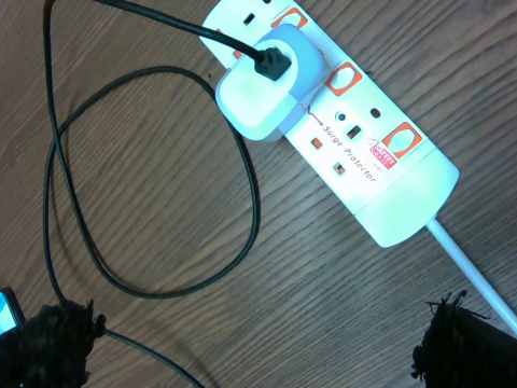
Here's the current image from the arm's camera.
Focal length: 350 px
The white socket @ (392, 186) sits 5.9 inches from the gripper's fingertips.
